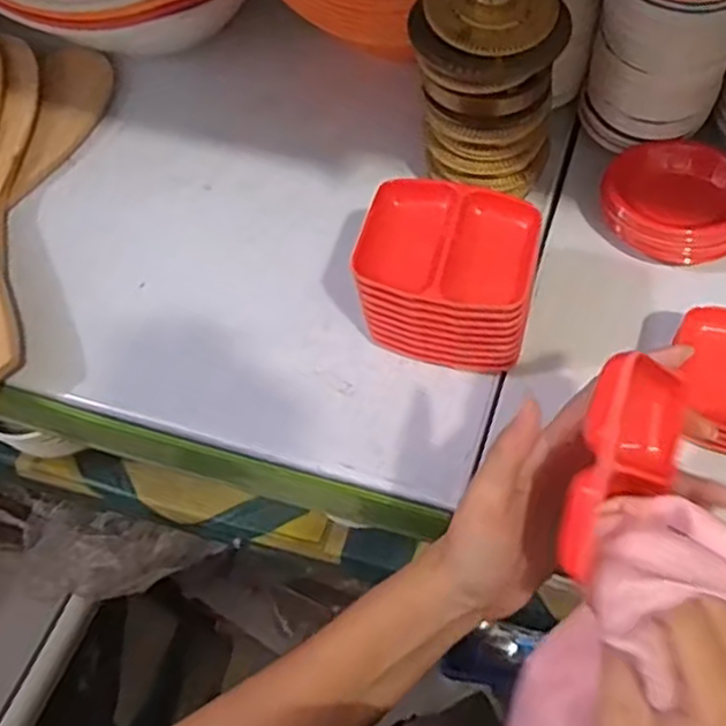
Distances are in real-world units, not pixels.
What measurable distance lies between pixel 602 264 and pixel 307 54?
28.7 centimetres

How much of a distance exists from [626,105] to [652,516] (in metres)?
0.299

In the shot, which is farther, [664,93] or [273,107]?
[273,107]

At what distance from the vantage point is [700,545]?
29.4 centimetres

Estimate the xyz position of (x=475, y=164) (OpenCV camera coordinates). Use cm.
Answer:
(7.4, -13.0, 47.4)

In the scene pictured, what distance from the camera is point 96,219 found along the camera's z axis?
1.874ft

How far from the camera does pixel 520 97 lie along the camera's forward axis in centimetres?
43.3

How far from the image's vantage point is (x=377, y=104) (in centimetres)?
57.2

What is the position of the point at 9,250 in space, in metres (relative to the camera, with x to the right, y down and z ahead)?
(-0.234, -0.079, 0.554)

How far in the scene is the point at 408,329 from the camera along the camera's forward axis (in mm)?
436

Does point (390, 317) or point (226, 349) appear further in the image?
point (226, 349)

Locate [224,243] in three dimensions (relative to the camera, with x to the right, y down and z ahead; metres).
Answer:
(-0.095, -0.087, 0.554)

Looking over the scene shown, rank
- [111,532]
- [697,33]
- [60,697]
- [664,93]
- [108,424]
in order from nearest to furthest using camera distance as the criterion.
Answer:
1. [697,33]
2. [664,93]
3. [108,424]
4. [111,532]
5. [60,697]

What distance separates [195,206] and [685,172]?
0.348 metres

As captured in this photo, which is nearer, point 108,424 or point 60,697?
point 108,424

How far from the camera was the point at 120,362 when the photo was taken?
20.49 inches

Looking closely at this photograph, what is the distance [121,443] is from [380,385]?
0.580 feet

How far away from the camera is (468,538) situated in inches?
13.06

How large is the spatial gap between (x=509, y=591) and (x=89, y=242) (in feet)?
1.248

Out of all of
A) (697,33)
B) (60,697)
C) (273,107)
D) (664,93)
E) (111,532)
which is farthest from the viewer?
(60,697)

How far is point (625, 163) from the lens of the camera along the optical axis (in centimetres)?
47.3

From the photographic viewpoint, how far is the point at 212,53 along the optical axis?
0.617m

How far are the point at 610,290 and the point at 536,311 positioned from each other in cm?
5.6
